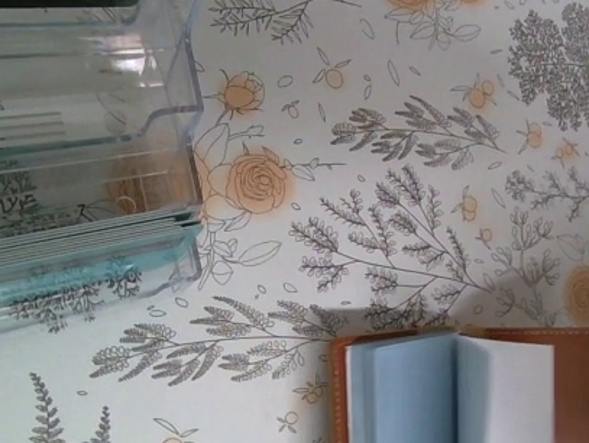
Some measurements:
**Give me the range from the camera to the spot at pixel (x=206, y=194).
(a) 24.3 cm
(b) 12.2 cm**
a

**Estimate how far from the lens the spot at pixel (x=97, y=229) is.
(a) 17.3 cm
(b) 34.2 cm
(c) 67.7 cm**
a

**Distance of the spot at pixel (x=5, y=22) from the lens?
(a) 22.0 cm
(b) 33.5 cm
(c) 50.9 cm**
a

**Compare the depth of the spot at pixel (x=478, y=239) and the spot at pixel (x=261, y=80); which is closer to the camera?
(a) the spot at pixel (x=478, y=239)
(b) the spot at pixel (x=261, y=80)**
b

